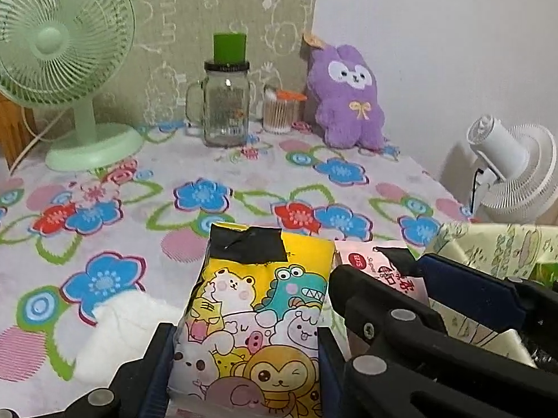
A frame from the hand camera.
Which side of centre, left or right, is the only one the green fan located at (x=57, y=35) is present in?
left
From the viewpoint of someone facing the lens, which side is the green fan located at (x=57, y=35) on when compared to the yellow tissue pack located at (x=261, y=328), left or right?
right
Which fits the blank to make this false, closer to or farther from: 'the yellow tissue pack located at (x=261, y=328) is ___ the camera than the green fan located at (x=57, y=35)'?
farther from
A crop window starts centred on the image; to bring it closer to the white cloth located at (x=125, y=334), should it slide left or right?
left
